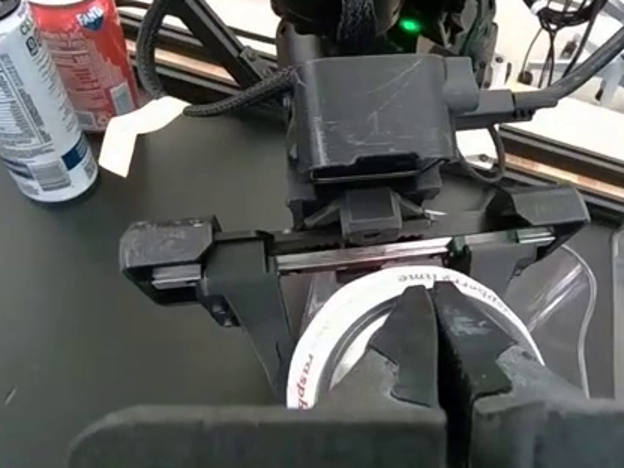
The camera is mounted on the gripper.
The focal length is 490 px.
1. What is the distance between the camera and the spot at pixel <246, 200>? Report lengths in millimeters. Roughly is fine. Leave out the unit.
399
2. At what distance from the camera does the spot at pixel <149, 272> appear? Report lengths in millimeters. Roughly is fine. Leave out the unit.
158
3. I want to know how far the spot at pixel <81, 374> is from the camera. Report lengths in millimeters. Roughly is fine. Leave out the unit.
325
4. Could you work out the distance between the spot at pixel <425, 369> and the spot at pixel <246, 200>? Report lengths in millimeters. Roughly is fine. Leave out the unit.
343
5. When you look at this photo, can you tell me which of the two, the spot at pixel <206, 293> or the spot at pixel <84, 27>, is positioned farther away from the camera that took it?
spot at pixel <84, 27>
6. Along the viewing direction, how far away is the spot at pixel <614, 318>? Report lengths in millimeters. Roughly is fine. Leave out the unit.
352
